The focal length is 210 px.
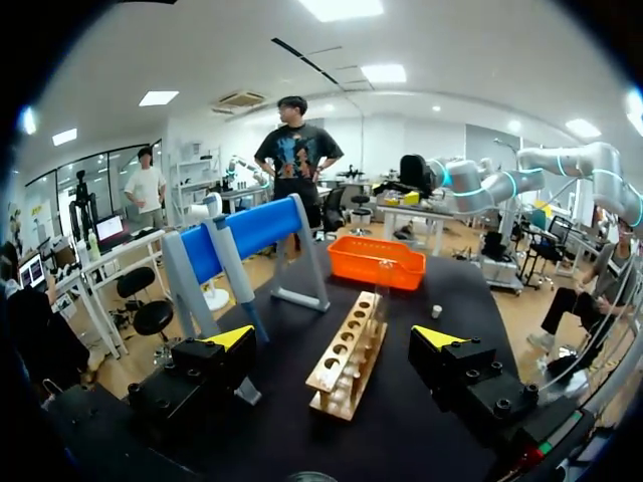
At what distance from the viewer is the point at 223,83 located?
221.6 centimetres

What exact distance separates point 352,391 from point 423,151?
5.274 meters

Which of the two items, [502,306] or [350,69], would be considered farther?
[350,69]

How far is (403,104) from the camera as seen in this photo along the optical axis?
135.51 inches

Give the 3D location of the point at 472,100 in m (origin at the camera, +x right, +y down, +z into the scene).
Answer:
(2.445, -2.614, 2.380)

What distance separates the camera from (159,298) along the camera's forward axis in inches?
66.11

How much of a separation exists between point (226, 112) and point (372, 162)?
3.637 meters

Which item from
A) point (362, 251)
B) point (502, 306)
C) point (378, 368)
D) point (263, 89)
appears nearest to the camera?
point (378, 368)

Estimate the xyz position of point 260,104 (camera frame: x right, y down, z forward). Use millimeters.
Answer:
(-1530, -3169, 3629)

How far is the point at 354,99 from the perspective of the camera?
3.444 m

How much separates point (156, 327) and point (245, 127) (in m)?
5.614

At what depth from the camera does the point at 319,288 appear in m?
0.493

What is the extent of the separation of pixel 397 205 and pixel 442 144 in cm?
371.3

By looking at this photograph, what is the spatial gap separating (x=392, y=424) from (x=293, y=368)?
0.663 ft

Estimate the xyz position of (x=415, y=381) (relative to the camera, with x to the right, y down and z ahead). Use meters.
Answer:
(0.150, 0.232, 0.309)

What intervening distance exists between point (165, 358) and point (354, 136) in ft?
18.494

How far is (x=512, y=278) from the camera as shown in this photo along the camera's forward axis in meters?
1.689

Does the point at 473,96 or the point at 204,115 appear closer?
the point at 473,96

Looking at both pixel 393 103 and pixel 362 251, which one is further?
pixel 393 103

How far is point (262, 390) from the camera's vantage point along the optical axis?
295mm

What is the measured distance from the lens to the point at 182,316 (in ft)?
0.848

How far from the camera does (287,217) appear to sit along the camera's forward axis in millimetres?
404

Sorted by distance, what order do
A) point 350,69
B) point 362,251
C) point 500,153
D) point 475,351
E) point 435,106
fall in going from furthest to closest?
point 500,153 > point 435,106 > point 350,69 > point 362,251 > point 475,351
